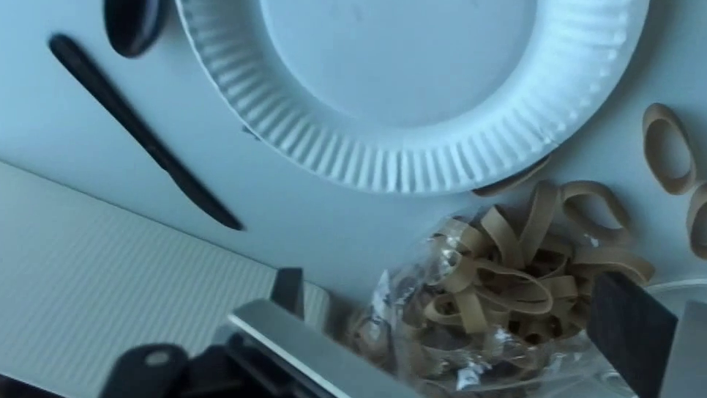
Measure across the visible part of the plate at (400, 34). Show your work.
Physical span ≈ 21.6 cm
Edges: (204, 70), (624, 70)
Span in pixels = 624 - 204 = 420 px
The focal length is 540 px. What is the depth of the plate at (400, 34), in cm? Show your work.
Depth = focal length × physical span / span in pixels = 540 × 21.6 / 420 = 27.8 cm
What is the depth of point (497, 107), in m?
0.295
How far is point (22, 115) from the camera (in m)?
0.405
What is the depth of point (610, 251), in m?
0.348
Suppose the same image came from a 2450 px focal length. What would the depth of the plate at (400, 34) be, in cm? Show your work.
Depth = focal length × physical span / span in pixels = 2450 × 21.6 / 420 = 126.0 cm
